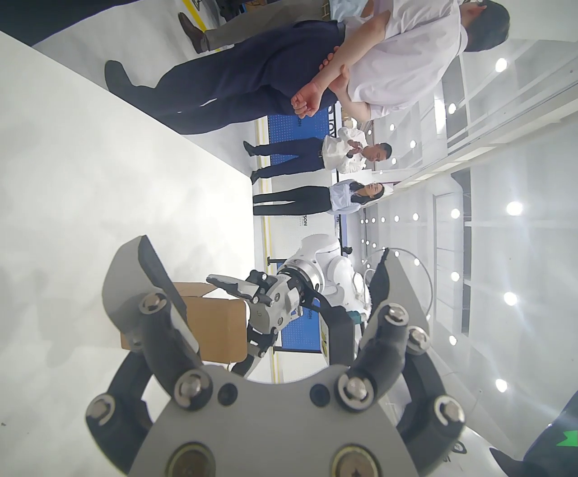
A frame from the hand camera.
Query: Let me know whether the carton at pixel 216,323 is farther from the camera than 40 centimeters.
A. No
B. Yes
Result: A
Query: Let me know whether the surface at 57,87 is farther from the camera than 47 centimeters.
A. No
B. Yes
Result: A
Query: Let me know whether the surface at 168,209 is farther from the camera than 20 centimeters.
A. No
B. Yes
Result: B
Query: Let me know whether the surface at 295,213 is farther from the camera than 180 centimeters.
A. Yes
B. No
Result: A
Query: Let me know whether the surface at 155,170 is farther from the camera than 15 centimeters.
A. No
B. Yes
Result: B
Query: Let me know whether the surface at 83,361 is farther from the camera than 10 centimeters.
A. Yes
B. No
Result: A
Query: please estimate depth for the surface at 393,317
A. 25.6 centimeters
B. 13.9 centimeters
C. 7.5 centimeters
D. 4.1 centimeters
Result: C
Query: Between the carton at pixel 216,323 and the surface at 155,170, how far is it?
A. 57.3 centimeters
B. 39.2 centimeters
C. 26.8 centimeters
Result: C
